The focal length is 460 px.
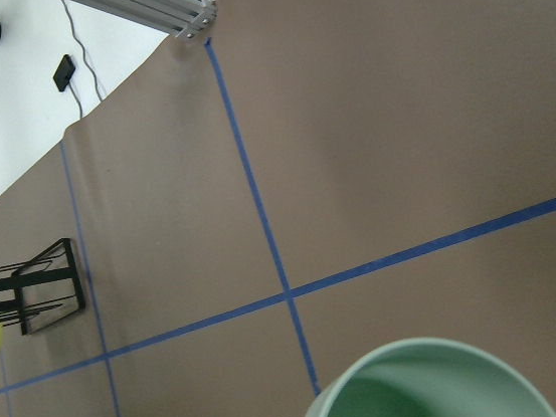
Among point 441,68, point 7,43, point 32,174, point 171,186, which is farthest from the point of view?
point 7,43

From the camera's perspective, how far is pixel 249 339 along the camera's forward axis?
58.9 cm

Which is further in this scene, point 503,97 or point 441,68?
point 441,68

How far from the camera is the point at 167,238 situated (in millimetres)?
678

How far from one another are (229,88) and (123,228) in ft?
0.988

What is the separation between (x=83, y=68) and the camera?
1.128 metres

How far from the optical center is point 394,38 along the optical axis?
46.4 cm

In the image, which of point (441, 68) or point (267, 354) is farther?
point (267, 354)

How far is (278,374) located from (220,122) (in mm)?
326

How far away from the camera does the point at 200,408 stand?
64.6 centimetres

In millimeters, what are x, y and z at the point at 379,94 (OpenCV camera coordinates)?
(104, -117, 476)

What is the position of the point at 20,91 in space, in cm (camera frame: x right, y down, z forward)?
(-75.0, -34.0, 132.4)

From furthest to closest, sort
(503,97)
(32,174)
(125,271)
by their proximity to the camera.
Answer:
(32,174)
(125,271)
(503,97)

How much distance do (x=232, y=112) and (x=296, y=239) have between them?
186mm

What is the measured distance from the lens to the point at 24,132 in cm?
131.9

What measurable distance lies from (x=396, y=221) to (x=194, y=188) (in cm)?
29.3

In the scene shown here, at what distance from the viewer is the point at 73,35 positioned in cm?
114.8

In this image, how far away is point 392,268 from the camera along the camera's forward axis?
18.68 inches

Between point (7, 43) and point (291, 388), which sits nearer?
point (291, 388)

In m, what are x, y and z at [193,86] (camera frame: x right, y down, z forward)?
(-0.117, -0.169, 0.635)

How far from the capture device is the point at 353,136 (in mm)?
495

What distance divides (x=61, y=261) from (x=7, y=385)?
0.370 m

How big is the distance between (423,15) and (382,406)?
375mm
